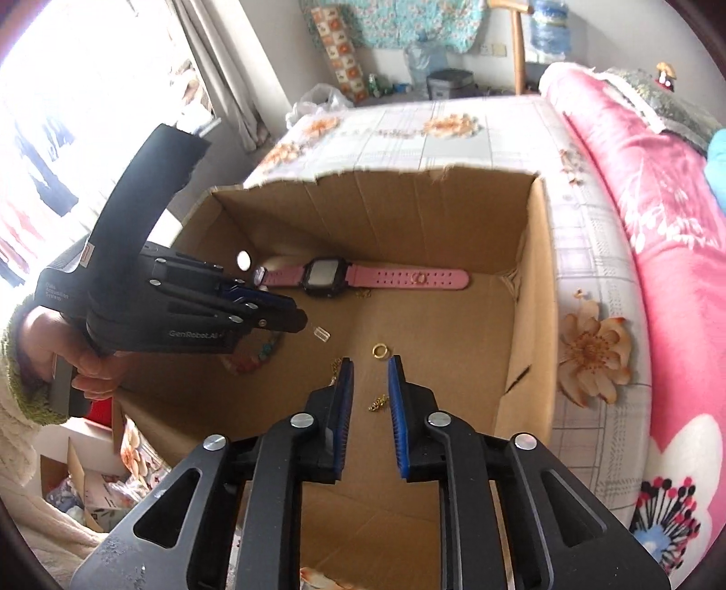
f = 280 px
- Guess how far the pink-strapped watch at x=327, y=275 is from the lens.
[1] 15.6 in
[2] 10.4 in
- 2
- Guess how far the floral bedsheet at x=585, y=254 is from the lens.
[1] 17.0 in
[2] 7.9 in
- 2
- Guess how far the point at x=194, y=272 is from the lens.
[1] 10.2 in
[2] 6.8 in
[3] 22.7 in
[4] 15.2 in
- 2
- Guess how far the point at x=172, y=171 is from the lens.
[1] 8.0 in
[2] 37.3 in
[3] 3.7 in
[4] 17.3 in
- 3
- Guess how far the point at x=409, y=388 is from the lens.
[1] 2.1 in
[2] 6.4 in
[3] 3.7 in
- 3
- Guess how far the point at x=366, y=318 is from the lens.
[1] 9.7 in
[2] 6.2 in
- 1
